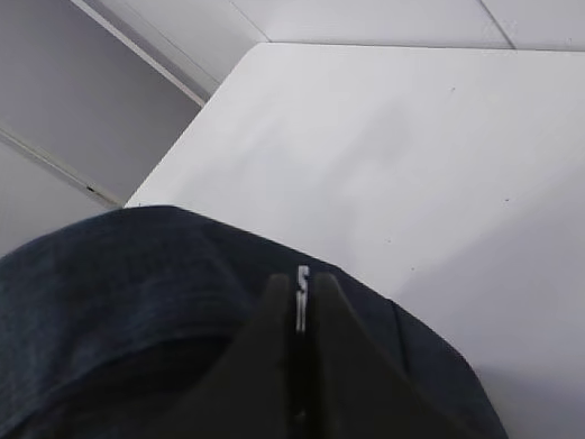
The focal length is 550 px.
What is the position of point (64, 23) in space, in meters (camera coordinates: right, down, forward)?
(-0.490, -0.424, 1.191)

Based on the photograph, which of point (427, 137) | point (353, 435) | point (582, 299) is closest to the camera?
point (353, 435)

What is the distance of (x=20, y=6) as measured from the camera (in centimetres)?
114.8

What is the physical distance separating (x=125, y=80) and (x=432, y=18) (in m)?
1.007

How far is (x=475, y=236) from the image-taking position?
301 mm

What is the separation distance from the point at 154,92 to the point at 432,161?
1.060m

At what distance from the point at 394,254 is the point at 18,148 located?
1121 mm

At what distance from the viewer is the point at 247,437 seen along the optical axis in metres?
0.067

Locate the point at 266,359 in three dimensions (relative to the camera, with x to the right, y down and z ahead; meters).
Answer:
(-0.004, 0.022, 0.086)

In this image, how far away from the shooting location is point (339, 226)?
39.5 cm

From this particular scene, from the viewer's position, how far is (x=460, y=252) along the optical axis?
303 mm

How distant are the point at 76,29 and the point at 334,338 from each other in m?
1.285

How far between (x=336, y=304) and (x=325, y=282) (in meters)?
0.012

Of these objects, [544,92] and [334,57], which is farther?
[334,57]

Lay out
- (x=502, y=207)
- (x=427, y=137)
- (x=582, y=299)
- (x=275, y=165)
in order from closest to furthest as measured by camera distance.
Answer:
1. (x=582, y=299)
2. (x=502, y=207)
3. (x=427, y=137)
4. (x=275, y=165)

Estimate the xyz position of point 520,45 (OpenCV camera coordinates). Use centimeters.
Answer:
(15.1, -11.5, 35.9)

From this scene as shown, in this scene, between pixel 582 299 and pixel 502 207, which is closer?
pixel 582 299

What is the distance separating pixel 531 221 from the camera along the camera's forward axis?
281 mm

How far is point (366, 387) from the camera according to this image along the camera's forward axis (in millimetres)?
78

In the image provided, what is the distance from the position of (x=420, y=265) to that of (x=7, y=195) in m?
1.171

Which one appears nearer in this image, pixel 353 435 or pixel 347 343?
pixel 353 435

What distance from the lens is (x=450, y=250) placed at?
1.012ft

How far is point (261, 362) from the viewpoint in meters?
0.086
